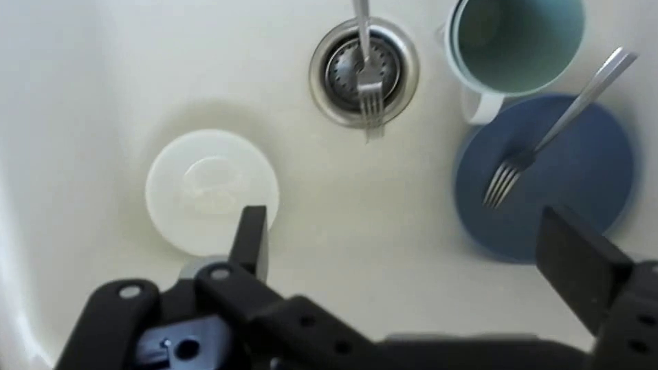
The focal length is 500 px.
How far does the camera sit from the drain at (341, 75)? Answer: 526 millimetres
Tell me the distance from the viewpoint to the white round dish at (212, 191). Answer: 532 millimetres
Depth reading at the dark blue bowl at (542, 181)? Answer: 560 millimetres
Find the distance between the spot at pixel (229, 5) and the camera. Answer: 483 millimetres
